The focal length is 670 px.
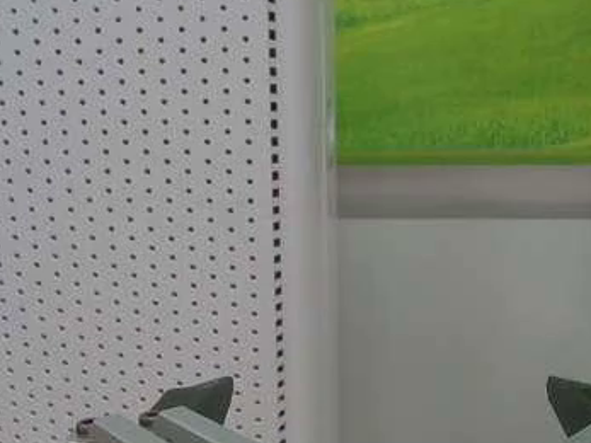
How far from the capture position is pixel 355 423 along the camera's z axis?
3.694ft

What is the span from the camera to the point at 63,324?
0.591 metres

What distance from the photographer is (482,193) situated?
3.362 feet

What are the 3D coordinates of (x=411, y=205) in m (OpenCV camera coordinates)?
(0.184, -0.025, 1.047)

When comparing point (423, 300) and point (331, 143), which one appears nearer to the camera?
point (331, 143)

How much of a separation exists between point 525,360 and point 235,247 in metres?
0.688

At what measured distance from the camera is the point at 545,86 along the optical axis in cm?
98.1

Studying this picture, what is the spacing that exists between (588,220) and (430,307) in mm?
283

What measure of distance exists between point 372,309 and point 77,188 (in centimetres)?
62.5

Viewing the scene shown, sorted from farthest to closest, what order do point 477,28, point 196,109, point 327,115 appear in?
point 477,28 → point 327,115 → point 196,109

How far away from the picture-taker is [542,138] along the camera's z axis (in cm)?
99.5

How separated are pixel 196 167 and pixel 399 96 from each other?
0.548 m

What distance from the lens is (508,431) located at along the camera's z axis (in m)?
1.084

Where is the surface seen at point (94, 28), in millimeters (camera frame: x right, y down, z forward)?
(-155, -151, 543)

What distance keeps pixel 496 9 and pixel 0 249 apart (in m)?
0.748

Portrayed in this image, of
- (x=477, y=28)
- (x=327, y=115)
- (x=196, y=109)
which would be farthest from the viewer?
(x=477, y=28)

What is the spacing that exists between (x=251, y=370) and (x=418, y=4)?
0.653m

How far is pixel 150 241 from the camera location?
22.30 inches

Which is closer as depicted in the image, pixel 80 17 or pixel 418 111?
pixel 80 17

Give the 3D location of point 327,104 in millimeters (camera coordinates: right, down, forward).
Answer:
(34, -116, 676)

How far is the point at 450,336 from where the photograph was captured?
3.523 feet

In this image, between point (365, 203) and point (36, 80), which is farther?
point (365, 203)

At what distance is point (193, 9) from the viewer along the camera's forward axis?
52.9cm
